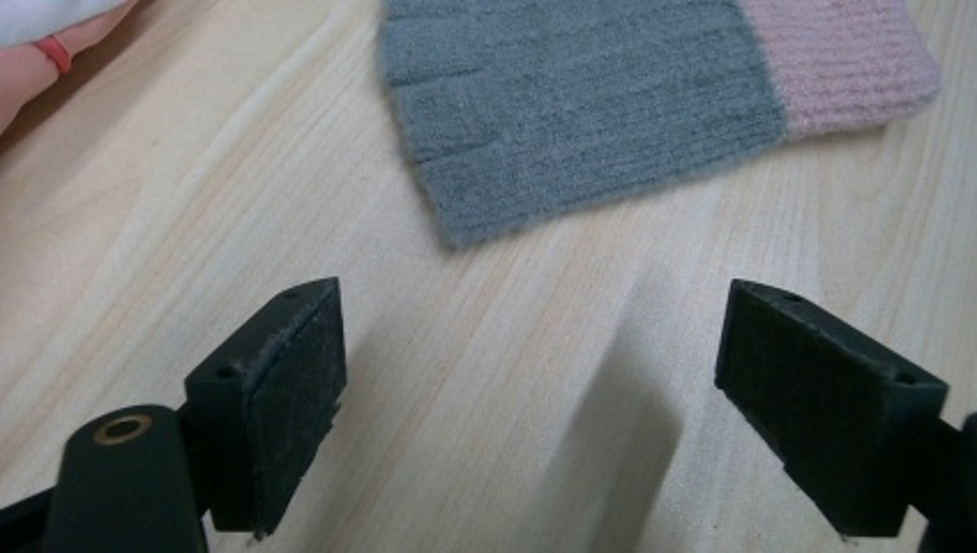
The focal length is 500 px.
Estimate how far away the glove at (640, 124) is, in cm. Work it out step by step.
Physical size ≈ 13.5 cm
Edge pixels: (399, 124), (876, 124)
Size in the image = 876 − 399 = 477 px
Depth = focal length × physical size / size in the image = 500 × 13.5 / 477 = 14.2 cm
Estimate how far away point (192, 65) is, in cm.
13.6
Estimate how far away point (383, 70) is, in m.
0.14
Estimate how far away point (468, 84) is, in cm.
13.4
